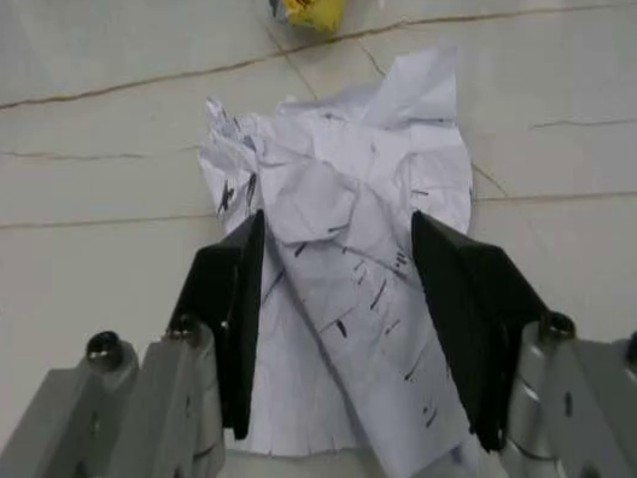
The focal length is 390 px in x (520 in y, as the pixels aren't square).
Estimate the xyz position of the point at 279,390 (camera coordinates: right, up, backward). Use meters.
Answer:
(-0.015, -0.043, -0.149)

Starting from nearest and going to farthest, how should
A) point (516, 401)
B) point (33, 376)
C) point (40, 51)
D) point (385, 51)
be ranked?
point (516, 401) < point (33, 376) < point (385, 51) < point (40, 51)

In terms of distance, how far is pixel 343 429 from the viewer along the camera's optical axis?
147mm

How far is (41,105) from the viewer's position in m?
0.273

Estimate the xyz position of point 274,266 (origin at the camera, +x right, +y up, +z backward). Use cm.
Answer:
(-1.8, -0.8, -15.9)

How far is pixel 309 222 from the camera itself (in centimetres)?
15.6

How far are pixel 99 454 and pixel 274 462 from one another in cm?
8.0

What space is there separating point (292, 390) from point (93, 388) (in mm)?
84

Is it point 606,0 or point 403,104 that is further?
point 606,0

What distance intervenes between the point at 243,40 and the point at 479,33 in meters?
0.156

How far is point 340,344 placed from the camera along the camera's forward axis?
0.470ft

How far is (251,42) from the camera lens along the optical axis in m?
0.272

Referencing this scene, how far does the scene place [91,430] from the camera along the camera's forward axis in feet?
0.245

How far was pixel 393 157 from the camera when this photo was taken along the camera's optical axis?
176mm

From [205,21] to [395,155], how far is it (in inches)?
7.87

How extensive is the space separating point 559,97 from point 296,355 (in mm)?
164

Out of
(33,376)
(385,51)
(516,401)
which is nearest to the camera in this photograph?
(516,401)

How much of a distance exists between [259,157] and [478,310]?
10.3 cm

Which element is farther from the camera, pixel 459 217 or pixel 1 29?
pixel 1 29

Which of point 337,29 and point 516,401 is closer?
point 516,401

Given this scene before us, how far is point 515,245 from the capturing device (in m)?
0.161

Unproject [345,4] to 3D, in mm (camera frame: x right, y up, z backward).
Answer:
(19, 126, -279)

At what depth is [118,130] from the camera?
9.52 inches
